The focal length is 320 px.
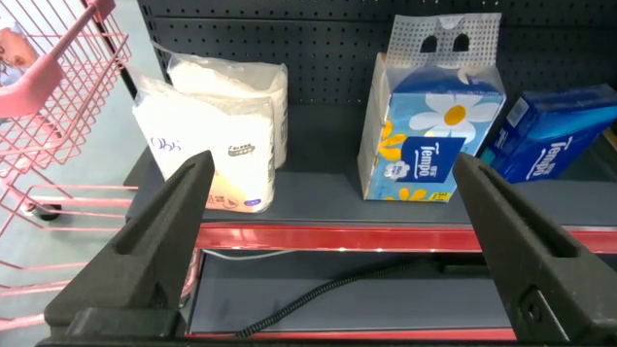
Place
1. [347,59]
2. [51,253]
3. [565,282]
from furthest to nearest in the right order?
[51,253] > [347,59] > [565,282]

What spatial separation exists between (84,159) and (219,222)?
0.99 m

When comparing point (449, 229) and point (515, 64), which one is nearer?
point (449, 229)

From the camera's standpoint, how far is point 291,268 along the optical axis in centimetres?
83.2

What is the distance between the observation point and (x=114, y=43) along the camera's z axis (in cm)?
53.6

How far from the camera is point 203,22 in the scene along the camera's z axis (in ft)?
1.78

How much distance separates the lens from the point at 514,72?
0.61 metres

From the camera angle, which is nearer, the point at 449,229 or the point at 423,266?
the point at 449,229

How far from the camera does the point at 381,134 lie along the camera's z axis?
1.313ft

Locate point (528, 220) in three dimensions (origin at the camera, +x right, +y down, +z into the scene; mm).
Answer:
(66, 14, 96)

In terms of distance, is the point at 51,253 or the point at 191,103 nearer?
the point at 191,103

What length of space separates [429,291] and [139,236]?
0.84m

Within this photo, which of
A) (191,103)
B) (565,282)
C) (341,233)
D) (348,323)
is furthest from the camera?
(348,323)

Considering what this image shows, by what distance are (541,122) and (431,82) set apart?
0.19m

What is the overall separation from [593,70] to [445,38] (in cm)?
45.4

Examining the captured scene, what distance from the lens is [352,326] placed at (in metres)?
0.74

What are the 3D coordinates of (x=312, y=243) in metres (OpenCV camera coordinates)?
(0.006, 0.104, 0.476)

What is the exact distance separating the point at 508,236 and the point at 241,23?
0.55 m

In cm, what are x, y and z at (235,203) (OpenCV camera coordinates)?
(-10.4, 4.4, 46.2)

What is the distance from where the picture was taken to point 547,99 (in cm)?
44.2

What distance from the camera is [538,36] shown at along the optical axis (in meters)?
0.56

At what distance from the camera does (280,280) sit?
2.664 feet

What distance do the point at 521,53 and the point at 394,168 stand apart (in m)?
0.37
